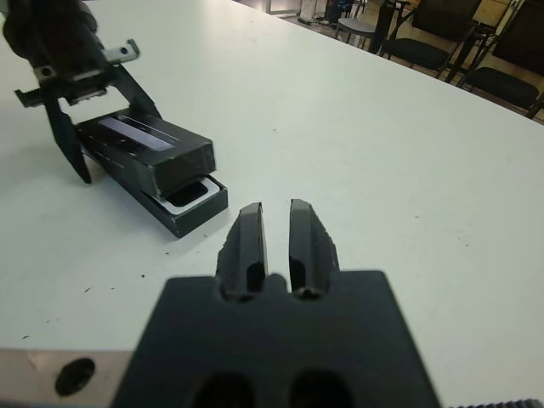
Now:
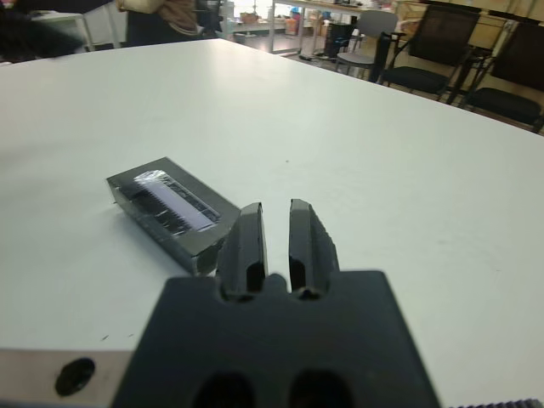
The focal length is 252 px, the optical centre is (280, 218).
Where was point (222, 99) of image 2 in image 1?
[212, 60]
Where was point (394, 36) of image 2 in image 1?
[398, 5]
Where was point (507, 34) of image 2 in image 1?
[513, 12]
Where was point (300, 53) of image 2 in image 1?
[299, 16]
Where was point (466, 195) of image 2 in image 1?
[451, 175]
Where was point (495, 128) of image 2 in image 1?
[489, 109]
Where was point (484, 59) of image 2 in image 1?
[487, 37]
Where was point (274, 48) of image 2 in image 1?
[272, 8]
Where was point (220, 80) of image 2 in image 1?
[211, 40]
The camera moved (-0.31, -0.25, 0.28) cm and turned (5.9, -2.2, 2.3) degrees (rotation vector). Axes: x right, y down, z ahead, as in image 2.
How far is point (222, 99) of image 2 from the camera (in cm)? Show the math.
Same point in image 1: (212, 60)
Lens distortion: small
Without the rotation = (212, 60) rotated by (-5.9, 2.2, -2.3) degrees = (220, 98)
Parallax in x = 220 − 222 = -2 px, too small to triangulate
Depth ≈ 44.6 cm
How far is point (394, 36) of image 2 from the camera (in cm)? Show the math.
Same point in image 1: (398, 5)
Lens distortion: small
Without the rotation = (398, 5) rotated by (-5.9, 2.2, -2.3) degrees = (393, 39)
Parallax in y = 39 − 36 = 3 px, too small to triangulate
Depth ≈ 205.3 cm
